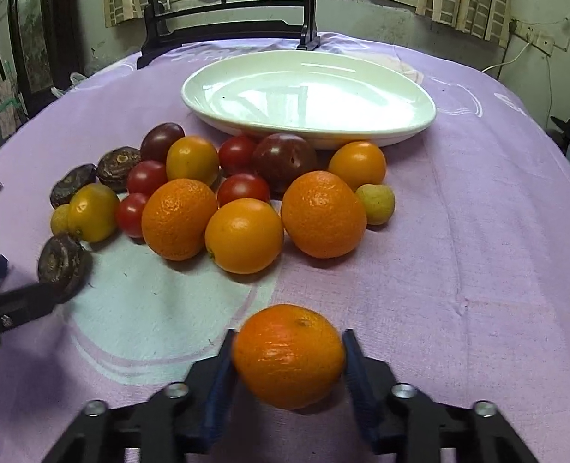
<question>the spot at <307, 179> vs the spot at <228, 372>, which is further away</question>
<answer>When the spot at <307, 179> and the spot at <228, 372> are compared by camera distance, the farther is the spot at <307, 179>.</answer>
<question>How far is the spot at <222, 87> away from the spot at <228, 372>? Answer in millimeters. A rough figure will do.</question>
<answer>The spot at <228, 372> lies at a distance from the spot at <222, 87> of about 304 mm.</answer>
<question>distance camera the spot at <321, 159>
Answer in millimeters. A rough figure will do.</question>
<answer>The camera sees the spot at <321, 159> at a depth of 214 mm.</answer>
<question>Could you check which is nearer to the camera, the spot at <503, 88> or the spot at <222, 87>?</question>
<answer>Checking the spot at <503, 88> against the spot at <222, 87>, the one with less depth is the spot at <222, 87>.</answer>
